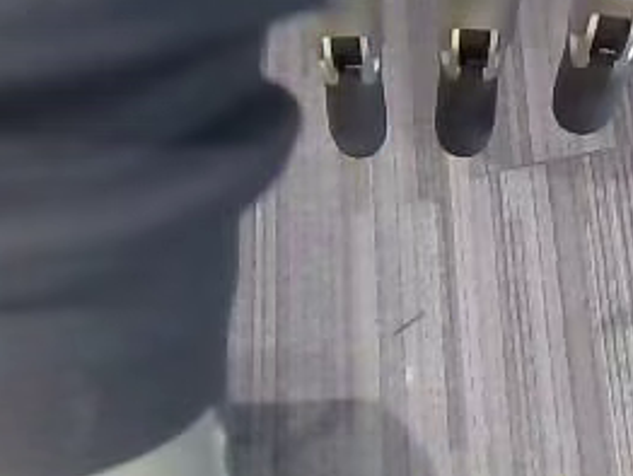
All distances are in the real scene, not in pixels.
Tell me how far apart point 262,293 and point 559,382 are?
33.6 centimetres

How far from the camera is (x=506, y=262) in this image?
0.69 m

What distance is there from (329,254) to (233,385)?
0.563 feet

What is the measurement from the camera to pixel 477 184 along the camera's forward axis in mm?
745

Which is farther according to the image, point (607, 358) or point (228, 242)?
point (607, 358)

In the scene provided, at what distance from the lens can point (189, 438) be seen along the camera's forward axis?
0.07m

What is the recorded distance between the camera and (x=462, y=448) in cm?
63.4

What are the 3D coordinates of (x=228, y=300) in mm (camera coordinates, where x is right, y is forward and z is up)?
(-8, 70, -6)

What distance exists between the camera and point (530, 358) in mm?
643

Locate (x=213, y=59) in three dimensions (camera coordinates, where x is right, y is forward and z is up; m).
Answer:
(-0.007, 0.050, 0.012)

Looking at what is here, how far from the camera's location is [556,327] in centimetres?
64.6

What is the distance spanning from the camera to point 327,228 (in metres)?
0.81

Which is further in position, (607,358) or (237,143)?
(607,358)

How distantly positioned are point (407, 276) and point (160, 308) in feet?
2.24

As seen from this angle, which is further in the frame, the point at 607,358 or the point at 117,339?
the point at 607,358

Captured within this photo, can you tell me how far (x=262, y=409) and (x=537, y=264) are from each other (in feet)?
1.02

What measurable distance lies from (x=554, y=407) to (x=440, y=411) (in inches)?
4.07

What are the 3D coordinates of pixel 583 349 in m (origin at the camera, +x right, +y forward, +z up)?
(0.239, 0.627, -0.099)

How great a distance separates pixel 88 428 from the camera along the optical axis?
0.208ft

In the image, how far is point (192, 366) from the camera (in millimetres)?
66

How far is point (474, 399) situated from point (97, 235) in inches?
24.89
